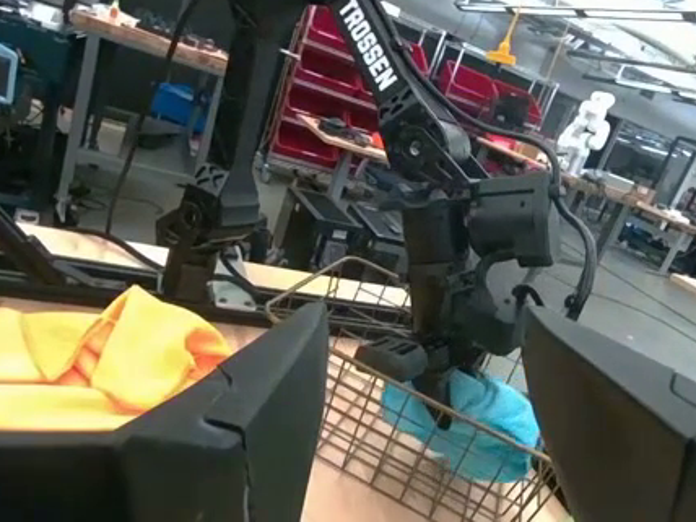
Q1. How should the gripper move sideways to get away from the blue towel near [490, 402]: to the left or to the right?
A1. left

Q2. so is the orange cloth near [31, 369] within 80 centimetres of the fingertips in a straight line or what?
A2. yep

